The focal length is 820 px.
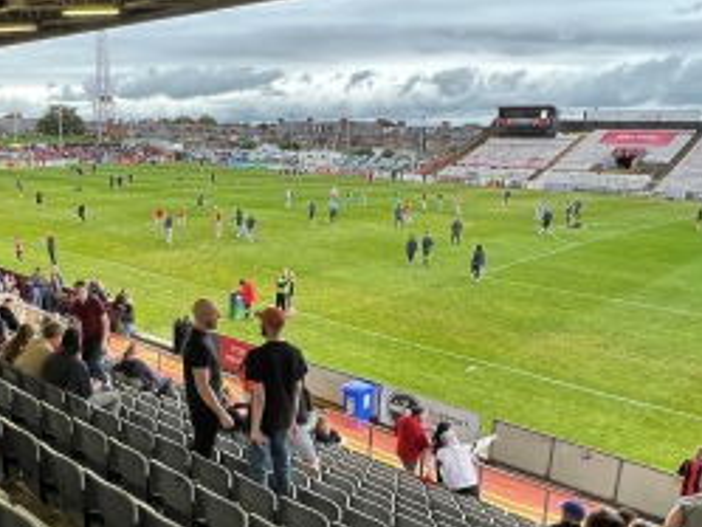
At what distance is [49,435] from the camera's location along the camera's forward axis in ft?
22.1

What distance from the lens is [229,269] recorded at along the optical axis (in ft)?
92.3

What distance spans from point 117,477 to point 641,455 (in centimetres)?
1050

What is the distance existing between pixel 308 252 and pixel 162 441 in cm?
2547

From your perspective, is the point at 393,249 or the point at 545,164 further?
the point at 545,164

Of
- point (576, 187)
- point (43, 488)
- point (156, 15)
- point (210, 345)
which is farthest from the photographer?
point (576, 187)

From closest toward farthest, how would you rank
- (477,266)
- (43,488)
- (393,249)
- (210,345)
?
1. (43,488)
2. (210,345)
3. (477,266)
4. (393,249)

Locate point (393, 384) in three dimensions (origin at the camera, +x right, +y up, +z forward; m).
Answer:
(0.79, -2.54, 17.25)

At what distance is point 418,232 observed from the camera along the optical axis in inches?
1500

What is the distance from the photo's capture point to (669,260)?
33.3 meters

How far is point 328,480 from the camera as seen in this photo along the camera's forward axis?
8.92 m

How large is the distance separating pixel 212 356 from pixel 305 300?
17.8 metres

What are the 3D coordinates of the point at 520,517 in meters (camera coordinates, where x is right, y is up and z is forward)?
(2.17, -3.38, 11.20)

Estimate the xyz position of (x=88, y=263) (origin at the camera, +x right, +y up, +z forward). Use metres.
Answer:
(-9.50, -0.01, 28.42)

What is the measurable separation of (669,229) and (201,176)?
42727mm

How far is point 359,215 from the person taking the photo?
147 ft

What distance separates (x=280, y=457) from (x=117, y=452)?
1390 millimetres

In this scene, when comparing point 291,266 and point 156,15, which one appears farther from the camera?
point 291,266

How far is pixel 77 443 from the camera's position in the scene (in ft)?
20.9

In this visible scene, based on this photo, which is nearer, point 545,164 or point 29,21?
point 29,21

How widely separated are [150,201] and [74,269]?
21.4 meters

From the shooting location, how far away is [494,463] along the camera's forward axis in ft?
43.7

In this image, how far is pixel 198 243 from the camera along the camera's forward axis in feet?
108
